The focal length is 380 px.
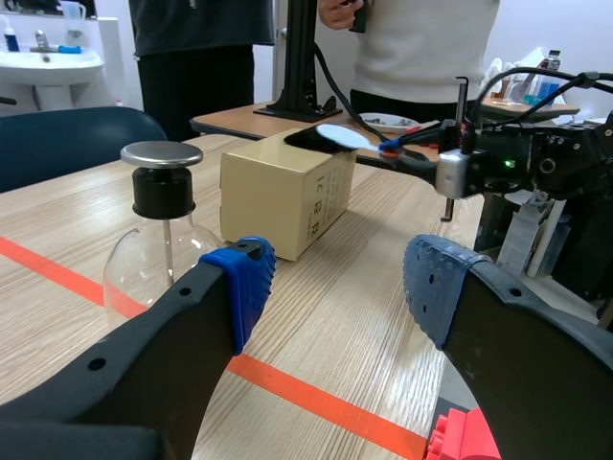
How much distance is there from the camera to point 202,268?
0.103 metres

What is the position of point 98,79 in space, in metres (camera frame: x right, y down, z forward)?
(-1.305, -0.983, 2.301)

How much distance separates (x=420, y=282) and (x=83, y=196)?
0.534 meters

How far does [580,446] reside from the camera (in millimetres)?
74

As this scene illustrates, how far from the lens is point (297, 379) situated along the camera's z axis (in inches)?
11.05

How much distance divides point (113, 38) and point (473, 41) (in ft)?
6.996

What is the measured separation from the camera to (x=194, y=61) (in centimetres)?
129.9

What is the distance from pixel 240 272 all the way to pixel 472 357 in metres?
0.069

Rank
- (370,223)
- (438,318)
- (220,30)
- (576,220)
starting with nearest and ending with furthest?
1. (438,318)
2. (370,223)
3. (220,30)
4. (576,220)

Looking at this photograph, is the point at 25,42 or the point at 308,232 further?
the point at 25,42

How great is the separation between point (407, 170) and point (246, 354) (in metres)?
0.285

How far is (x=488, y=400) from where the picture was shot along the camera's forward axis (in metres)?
0.099

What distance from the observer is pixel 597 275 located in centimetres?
155.2

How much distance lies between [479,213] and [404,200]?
0.116 metres

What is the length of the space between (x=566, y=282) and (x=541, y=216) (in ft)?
1.148

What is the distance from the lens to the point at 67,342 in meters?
0.294

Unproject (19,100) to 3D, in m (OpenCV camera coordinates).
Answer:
(-1.720, -0.819, 2.210)

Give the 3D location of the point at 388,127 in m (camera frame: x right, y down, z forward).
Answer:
(0.216, -0.303, 1.033)

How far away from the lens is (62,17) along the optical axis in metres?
2.225

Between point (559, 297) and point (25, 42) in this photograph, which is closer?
point (559, 297)

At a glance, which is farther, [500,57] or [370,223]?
[500,57]

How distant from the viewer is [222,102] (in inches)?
56.50

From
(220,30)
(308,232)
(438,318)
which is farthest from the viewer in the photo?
(220,30)
